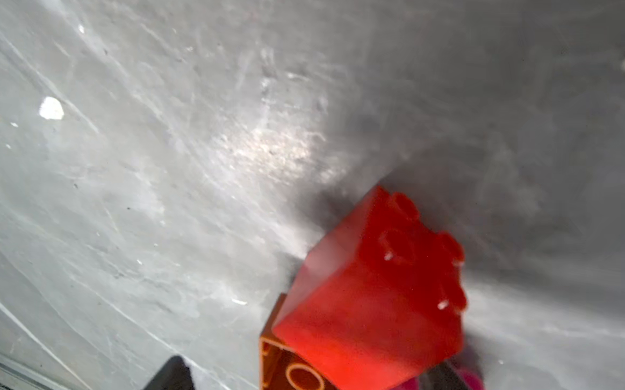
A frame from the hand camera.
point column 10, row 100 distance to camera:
13 cm
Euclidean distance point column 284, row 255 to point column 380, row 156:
5 cm
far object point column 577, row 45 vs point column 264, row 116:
point column 264, row 116
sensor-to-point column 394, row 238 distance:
9 cm
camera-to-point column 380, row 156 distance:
10 cm
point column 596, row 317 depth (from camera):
11 cm
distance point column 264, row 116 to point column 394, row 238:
5 cm
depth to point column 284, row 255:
13 cm
